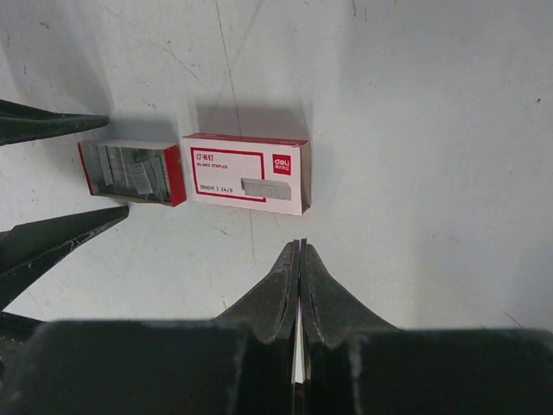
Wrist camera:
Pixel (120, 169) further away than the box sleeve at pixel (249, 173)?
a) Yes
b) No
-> a
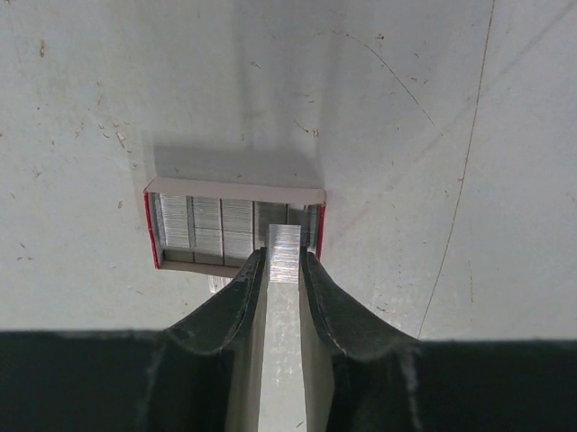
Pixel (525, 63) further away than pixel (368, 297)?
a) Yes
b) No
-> b
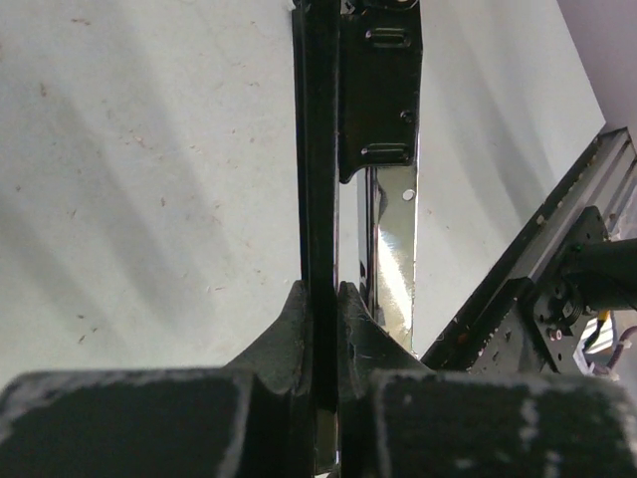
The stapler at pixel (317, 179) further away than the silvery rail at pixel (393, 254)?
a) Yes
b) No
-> b
